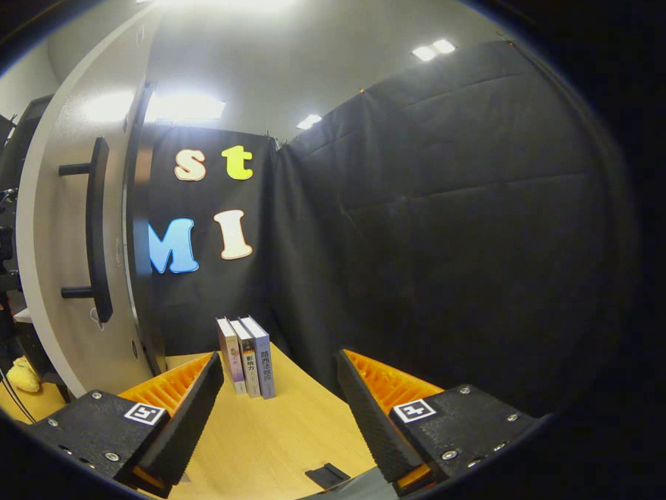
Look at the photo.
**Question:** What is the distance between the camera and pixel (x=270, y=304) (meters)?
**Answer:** Approximately 1.052 meters

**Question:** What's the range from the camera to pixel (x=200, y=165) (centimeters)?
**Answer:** Approximately 94.5 centimeters

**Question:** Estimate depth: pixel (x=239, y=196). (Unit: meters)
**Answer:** Approximately 1.055 meters

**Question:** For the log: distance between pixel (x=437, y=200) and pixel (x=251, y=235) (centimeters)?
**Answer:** Approximately 81.8 centimeters

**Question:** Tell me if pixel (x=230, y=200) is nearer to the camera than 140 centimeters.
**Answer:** Yes

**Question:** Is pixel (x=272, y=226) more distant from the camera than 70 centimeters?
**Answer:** Yes

